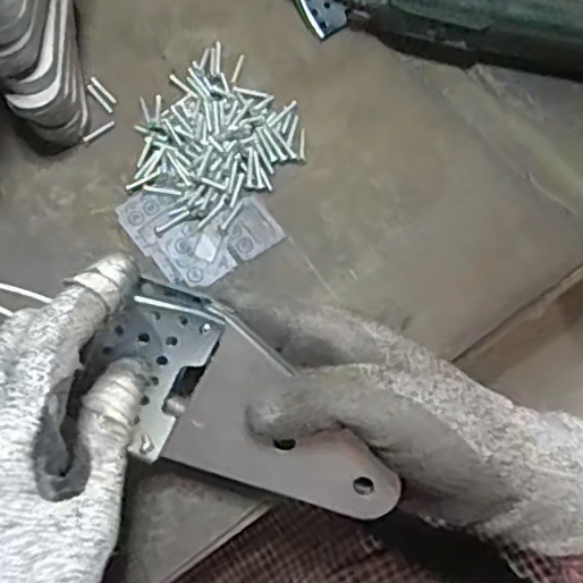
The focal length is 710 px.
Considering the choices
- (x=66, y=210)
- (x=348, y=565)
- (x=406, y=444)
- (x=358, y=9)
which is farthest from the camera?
(x=348, y=565)

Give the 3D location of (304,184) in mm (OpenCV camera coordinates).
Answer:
(7, -63, 414)

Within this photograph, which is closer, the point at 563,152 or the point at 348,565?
the point at 563,152

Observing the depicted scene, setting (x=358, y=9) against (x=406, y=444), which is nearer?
(x=406, y=444)

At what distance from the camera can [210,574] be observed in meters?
0.568

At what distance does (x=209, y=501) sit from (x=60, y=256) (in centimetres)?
14.9

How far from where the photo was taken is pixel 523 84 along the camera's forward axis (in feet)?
1.488

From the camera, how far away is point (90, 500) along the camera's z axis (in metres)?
0.250

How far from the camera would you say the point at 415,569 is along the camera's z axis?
53.1cm

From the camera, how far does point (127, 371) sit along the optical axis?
275 mm

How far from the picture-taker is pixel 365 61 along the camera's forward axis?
0.441 metres

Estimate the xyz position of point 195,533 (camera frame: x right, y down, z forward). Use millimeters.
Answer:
(-47, 114, 348)

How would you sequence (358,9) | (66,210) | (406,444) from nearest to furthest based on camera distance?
(406,444) → (66,210) → (358,9)

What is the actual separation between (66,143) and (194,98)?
0.080m

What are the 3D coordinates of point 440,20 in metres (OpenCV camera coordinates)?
(0.088, -0.162, 0.423)

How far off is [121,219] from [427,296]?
173 millimetres

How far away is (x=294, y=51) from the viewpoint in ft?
1.435

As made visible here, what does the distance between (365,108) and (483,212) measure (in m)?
0.093

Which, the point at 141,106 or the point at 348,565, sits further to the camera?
the point at 348,565

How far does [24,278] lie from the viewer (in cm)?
36.9

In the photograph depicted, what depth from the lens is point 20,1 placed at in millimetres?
308

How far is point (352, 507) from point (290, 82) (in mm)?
252

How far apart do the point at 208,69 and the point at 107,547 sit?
0.284 m
